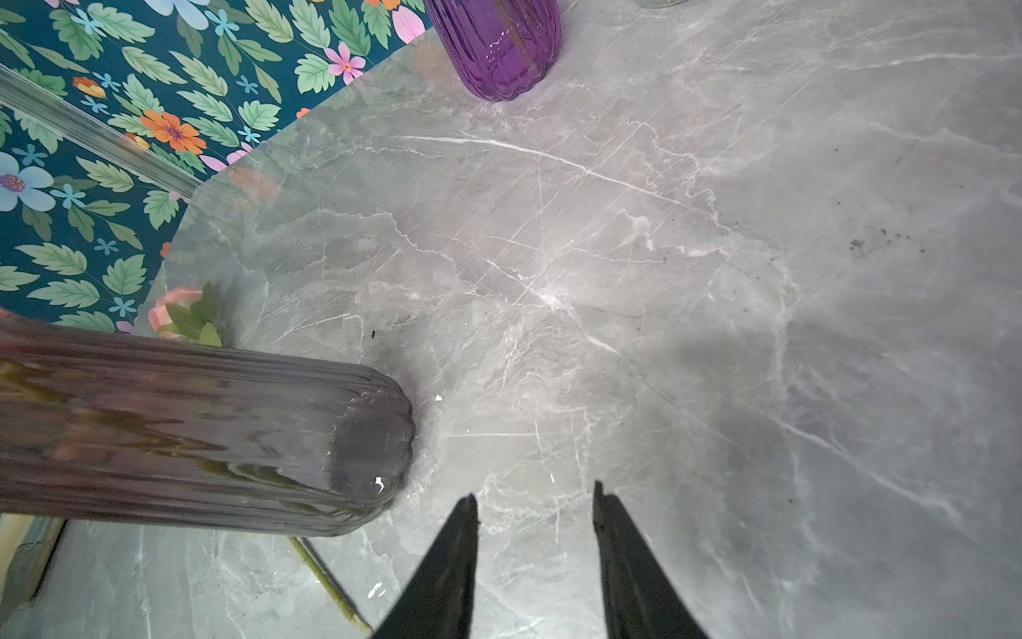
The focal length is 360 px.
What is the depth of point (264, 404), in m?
0.190
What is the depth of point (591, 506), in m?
0.186
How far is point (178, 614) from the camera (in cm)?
29.7
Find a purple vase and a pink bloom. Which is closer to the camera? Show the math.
Purple vase: pixel (498, 36), depth ≈ 30.6 cm
Pink bloom: pixel (182, 296), depth ≈ 44.1 cm
Depths: 30.6 < 44.1
Closer: purple vase
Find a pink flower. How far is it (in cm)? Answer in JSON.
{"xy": [346, 65], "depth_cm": 55.7}
